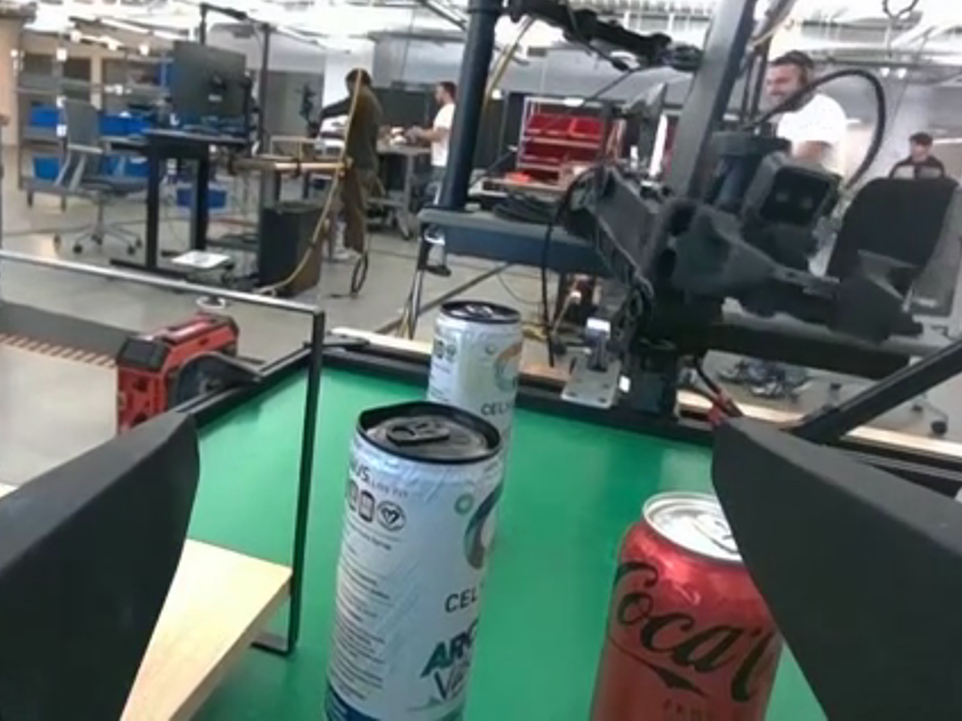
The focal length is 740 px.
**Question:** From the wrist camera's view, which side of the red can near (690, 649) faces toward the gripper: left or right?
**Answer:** Left

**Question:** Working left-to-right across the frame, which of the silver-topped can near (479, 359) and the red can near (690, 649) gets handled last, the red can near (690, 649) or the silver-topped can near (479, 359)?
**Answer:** The red can

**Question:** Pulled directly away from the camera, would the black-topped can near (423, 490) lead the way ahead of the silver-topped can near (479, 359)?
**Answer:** No

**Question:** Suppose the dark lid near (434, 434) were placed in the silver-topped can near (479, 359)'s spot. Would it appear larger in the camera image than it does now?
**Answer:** No

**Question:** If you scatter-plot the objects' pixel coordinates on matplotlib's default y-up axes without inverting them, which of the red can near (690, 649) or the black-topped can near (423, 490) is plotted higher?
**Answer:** The red can

